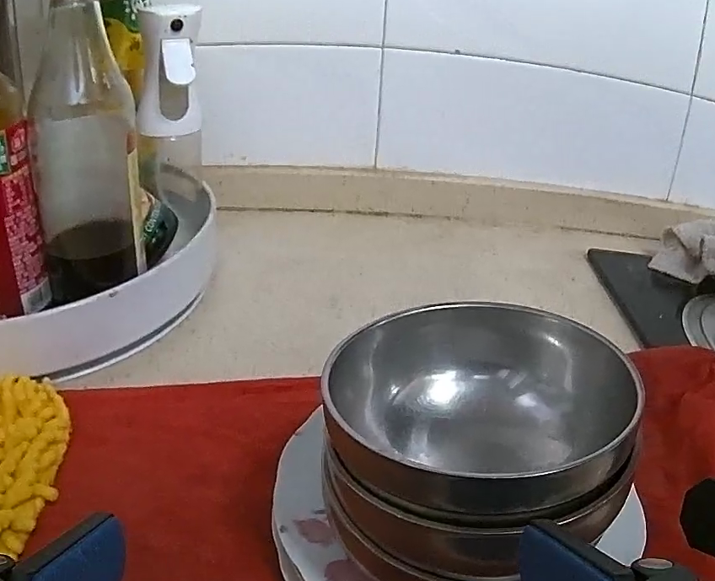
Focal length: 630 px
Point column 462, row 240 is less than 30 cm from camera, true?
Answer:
no
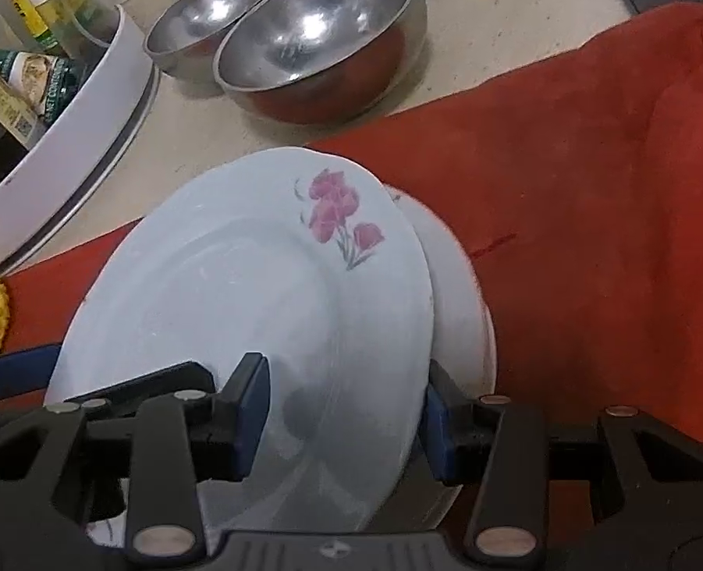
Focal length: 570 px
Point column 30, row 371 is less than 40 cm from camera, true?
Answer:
yes
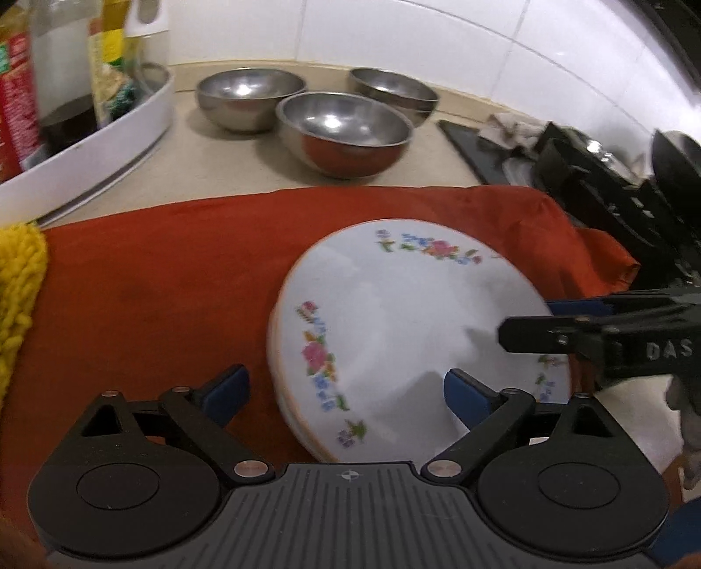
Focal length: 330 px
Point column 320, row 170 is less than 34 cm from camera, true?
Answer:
yes
